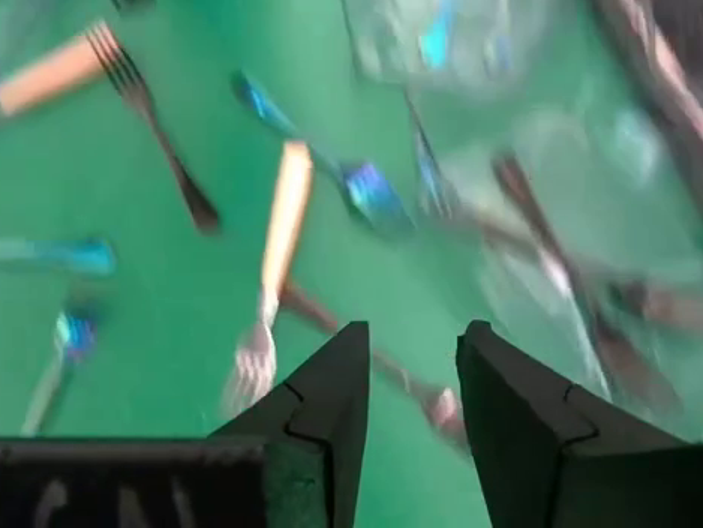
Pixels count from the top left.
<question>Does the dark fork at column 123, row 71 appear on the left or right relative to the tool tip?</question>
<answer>Left</answer>
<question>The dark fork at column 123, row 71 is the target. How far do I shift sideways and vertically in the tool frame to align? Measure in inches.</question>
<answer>Left 9.0 inches, up 2.5 inches</answer>
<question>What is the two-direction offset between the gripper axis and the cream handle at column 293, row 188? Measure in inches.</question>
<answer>Left 2.7 inches, down 1.0 inches</answer>
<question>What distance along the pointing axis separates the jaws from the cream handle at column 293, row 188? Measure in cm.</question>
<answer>About 27.7 centimeters</answer>
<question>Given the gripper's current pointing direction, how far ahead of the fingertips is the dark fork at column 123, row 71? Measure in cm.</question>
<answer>About 36.3 centimeters</answer>
